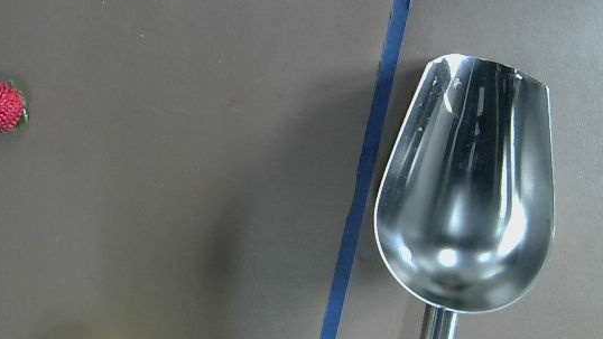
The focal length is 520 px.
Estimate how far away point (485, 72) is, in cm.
30.7
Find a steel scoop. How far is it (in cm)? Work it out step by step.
Pixel: (463, 199)
Edges: (374, 232), (553, 232)
Size in the image = 553 − 374 = 179 px
Physical size ≈ 10.0 cm
Depth = focal length × physical size ÷ size in the image = 520 × 10.0 ÷ 179 = 29.1 cm
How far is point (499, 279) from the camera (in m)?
0.29
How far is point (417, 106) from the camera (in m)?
0.30
